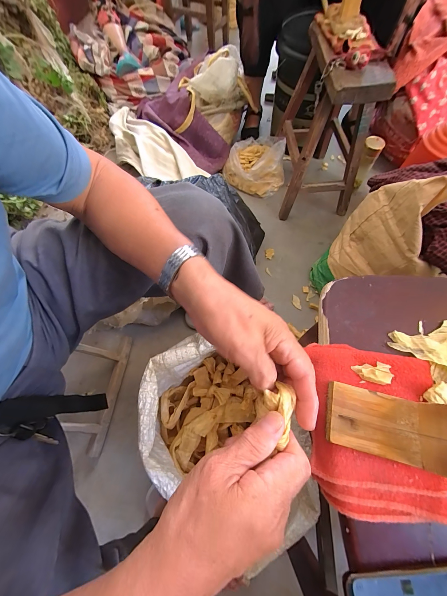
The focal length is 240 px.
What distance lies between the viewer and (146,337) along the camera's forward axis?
2.477ft

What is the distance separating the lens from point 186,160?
999mm

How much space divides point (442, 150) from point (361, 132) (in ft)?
0.768

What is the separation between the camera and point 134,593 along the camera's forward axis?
0.452ft

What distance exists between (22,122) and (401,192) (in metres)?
0.634

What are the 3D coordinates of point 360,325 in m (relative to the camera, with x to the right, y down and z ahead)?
(0.179, 0.036, 0.310)

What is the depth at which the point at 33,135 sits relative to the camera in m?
0.205

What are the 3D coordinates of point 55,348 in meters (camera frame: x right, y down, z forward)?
(-0.260, 0.078, 0.367)

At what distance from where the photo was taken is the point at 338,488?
0.783ft

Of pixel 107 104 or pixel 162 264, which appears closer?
pixel 162 264

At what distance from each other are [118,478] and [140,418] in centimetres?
39.9

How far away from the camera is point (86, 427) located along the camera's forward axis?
0.604 meters

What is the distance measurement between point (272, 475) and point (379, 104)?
155.8 centimetres

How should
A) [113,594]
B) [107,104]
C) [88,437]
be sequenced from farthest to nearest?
[107,104] > [88,437] > [113,594]

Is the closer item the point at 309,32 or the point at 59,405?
the point at 59,405

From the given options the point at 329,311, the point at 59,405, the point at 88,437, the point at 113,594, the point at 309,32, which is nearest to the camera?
the point at 113,594

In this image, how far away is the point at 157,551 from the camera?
0.146 metres

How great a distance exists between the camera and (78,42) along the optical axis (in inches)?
46.85

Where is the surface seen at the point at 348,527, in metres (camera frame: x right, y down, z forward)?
(0.121, 0.222, 0.230)

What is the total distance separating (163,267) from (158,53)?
5.233ft

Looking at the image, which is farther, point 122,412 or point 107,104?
point 107,104

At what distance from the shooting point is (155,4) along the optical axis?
1.327 m

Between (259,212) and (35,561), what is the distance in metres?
0.991
